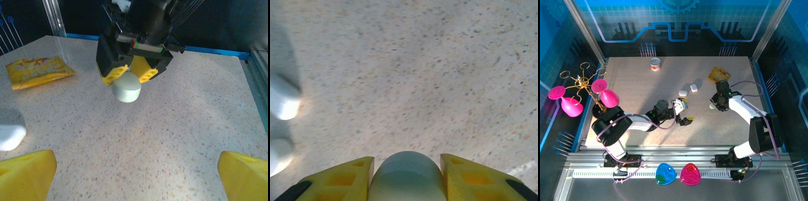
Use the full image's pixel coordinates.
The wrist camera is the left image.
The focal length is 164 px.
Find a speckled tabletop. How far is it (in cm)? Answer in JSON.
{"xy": [189, 125], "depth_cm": 27.4}
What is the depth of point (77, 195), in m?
0.194
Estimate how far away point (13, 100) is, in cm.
33.5
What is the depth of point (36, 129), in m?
0.273
